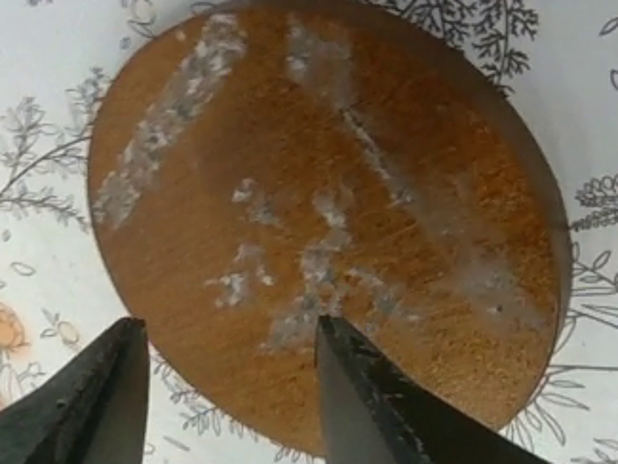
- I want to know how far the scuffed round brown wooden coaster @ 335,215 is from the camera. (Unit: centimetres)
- 16.4 cm
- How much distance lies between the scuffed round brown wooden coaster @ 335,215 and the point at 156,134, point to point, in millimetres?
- 43 mm
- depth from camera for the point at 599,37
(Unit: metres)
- 0.138 m
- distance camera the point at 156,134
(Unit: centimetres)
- 17.5 cm
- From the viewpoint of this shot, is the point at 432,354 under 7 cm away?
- no
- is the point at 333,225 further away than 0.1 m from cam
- yes
